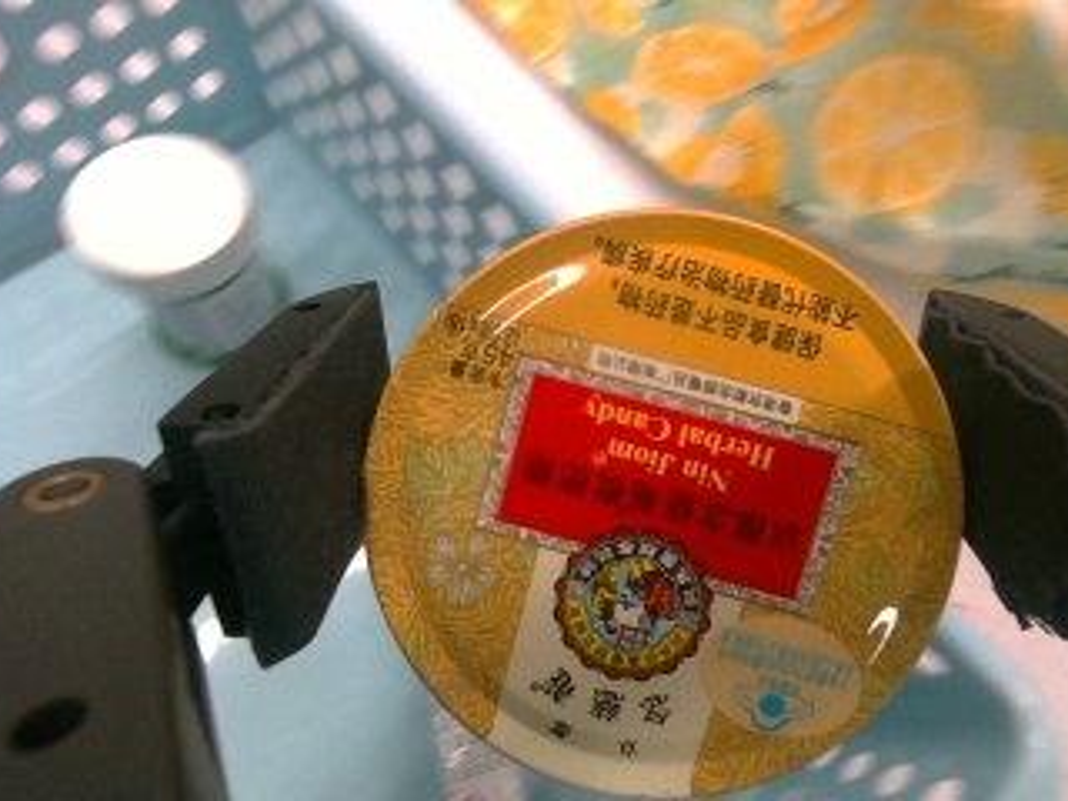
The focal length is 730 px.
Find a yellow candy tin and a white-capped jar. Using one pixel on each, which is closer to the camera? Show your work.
Yellow candy tin: pixel (665, 495), depth ≈ 7.5 cm
White-capped jar: pixel (155, 205), depth ≈ 17.4 cm
Comparison: 7.5 < 17.4
Closer: yellow candy tin
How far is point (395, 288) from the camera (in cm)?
23.5
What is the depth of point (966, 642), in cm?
14.0
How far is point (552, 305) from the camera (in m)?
0.077
